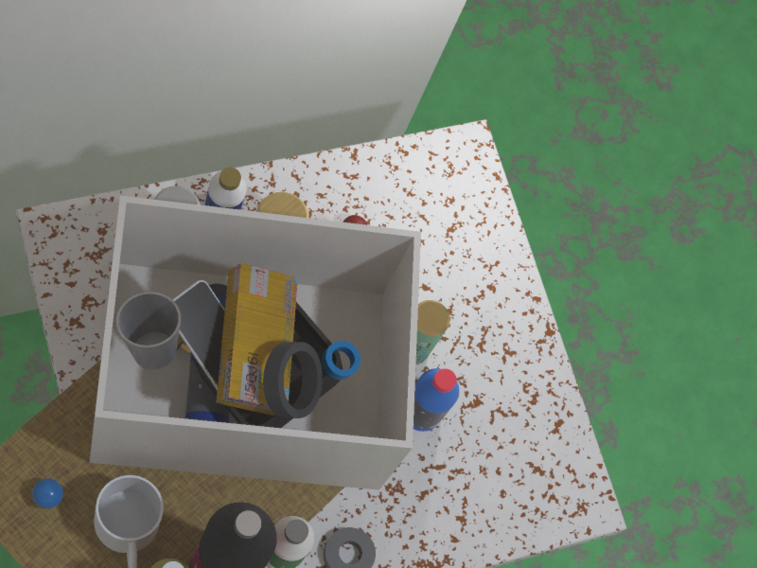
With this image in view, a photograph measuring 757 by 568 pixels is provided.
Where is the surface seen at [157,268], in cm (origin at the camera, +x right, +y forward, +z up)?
(-31.4, 234.8, 2.2)

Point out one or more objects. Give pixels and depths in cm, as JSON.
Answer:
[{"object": "box", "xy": [254, 333], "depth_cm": 214.9}]

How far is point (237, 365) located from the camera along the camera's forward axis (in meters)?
2.123

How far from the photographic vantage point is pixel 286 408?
2.101m

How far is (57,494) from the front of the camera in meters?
2.174

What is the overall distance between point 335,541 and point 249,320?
33.3 cm

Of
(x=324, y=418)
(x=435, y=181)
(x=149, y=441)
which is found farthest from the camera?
(x=435, y=181)

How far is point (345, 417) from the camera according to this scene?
7.619 feet

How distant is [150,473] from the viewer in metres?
2.243

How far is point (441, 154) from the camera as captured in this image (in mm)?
2504

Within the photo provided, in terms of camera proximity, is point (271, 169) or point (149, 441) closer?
point (149, 441)

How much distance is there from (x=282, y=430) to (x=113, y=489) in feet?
0.910

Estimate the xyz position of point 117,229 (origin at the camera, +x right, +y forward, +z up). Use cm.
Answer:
(-33.6, 212.5, 7.0)

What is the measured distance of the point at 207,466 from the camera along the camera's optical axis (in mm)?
2222

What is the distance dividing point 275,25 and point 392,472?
2.286 feet

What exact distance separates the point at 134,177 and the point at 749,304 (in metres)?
1.462

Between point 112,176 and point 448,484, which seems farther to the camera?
point 112,176

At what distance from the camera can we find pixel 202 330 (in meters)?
2.168
